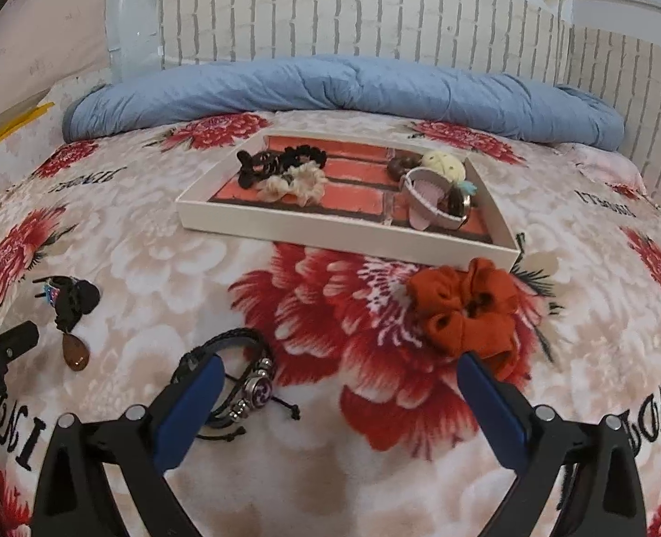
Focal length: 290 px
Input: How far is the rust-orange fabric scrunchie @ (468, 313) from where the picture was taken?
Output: 0.175 m.
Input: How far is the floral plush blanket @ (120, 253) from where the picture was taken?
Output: 0.228 m.
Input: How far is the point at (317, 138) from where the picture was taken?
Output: 0.412 m.
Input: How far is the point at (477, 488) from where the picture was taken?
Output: 0.109 m.
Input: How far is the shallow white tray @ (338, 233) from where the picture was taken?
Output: 0.237 m.
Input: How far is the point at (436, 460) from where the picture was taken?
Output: 0.125 m.
